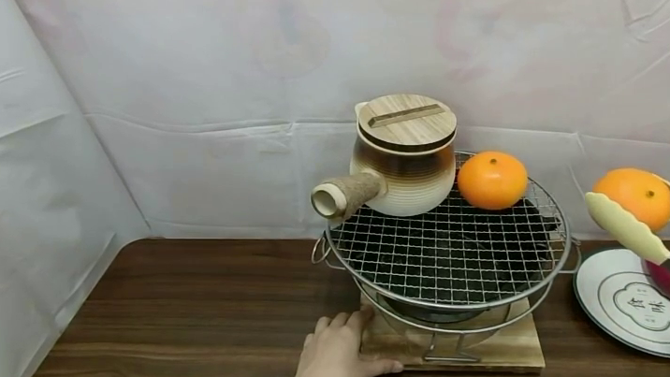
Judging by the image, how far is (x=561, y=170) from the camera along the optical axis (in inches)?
20.97

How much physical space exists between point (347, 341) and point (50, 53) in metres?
0.46

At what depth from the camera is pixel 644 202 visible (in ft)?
1.22

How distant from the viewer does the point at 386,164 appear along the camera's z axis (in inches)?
17.20

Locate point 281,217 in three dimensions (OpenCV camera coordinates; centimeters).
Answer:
(-7.8, 4.8, 66.5)

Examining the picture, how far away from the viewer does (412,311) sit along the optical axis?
0.50m

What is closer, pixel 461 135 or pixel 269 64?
pixel 269 64

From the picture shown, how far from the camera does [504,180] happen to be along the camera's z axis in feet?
1.47

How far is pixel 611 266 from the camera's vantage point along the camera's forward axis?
1.872 ft

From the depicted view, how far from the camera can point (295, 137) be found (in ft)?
1.80

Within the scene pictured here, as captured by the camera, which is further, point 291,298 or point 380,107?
point 291,298

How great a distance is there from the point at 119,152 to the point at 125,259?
0.695 feet

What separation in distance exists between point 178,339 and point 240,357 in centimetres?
9.0

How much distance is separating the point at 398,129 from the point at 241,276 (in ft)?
1.22

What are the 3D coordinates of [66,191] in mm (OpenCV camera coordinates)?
(-328, 4, 580)

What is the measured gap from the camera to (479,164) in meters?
0.46

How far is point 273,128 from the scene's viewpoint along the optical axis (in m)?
0.54

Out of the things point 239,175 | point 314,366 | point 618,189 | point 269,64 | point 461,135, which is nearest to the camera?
point 618,189

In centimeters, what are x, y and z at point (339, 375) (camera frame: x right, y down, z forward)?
(0.5, 19.9, 42.3)

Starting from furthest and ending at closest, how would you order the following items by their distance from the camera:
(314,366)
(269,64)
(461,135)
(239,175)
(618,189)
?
(239,175), (461,135), (269,64), (314,366), (618,189)

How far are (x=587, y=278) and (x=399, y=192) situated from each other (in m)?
0.33

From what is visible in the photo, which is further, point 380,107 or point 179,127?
point 179,127

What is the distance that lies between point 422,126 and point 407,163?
0.05 metres
